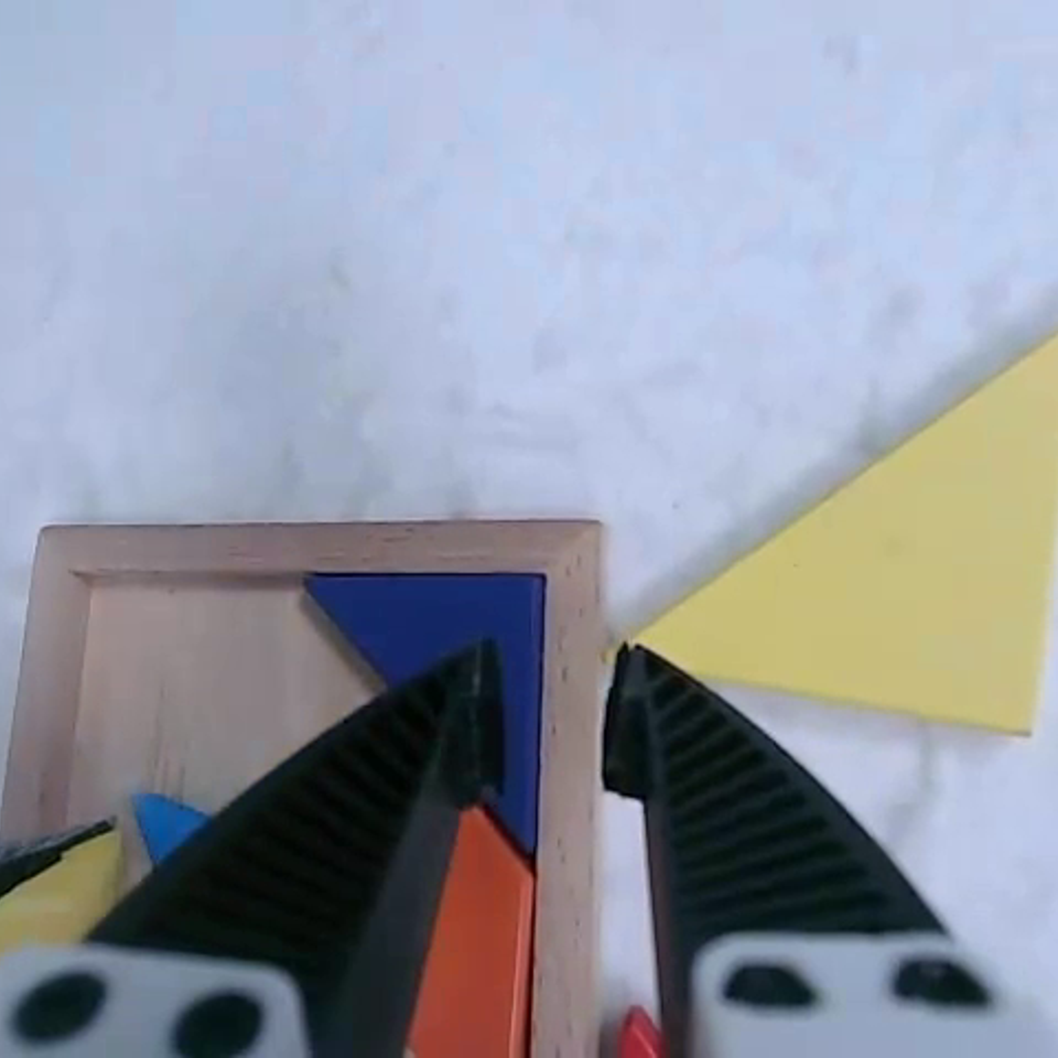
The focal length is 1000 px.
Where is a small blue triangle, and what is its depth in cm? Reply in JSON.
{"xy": [404, 618], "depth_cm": 18.8}
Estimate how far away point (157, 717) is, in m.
0.207
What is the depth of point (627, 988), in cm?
17.6
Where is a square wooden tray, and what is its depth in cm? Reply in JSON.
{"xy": [179, 666], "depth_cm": 20.7}
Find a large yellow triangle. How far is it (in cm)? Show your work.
Position in the image: (898, 600)
Edge pixels: (856, 479), (1030, 722)
Apparent size = √((1030 − 856)² + (722 − 479)²) = 299 px
True size ≈ 4.7 cm
Depth = focal length × true size ÷ apparent size = 1000 × 4.7 ÷ 299 = 15.7 cm
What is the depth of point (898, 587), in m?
0.168
